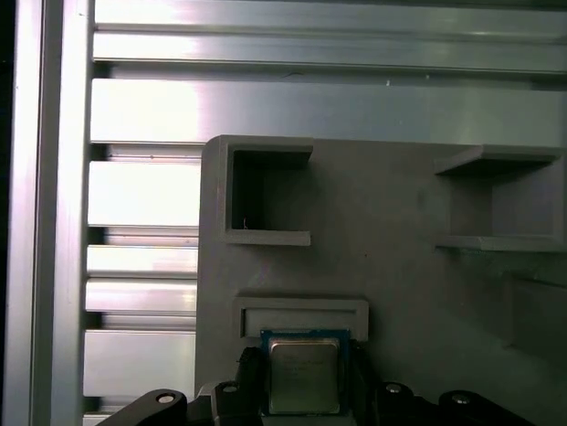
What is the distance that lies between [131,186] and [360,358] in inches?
4.98

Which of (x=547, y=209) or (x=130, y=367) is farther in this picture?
(x=130, y=367)

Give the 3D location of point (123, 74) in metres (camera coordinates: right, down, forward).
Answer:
(-0.078, -0.067, 0.176)

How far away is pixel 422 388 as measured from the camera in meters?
0.163

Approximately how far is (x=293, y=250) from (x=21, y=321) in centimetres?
13.2

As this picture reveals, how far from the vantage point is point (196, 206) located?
0.561 feet

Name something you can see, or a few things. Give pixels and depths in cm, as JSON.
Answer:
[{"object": "grey tray", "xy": [393, 268], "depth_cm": 16.5}]

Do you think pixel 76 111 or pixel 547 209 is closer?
pixel 547 209

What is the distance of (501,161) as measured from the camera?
13.3cm

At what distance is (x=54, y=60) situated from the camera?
17.3 cm

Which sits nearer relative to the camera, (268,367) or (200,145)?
(268,367)

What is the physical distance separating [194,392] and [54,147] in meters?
0.133

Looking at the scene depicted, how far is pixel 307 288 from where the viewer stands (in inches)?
6.44

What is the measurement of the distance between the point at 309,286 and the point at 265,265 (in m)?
0.022

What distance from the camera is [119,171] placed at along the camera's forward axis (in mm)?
171

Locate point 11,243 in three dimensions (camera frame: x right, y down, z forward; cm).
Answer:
(-12.8, 1.4, 16.8)

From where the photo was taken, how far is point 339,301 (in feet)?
0.505

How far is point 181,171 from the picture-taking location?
171mm
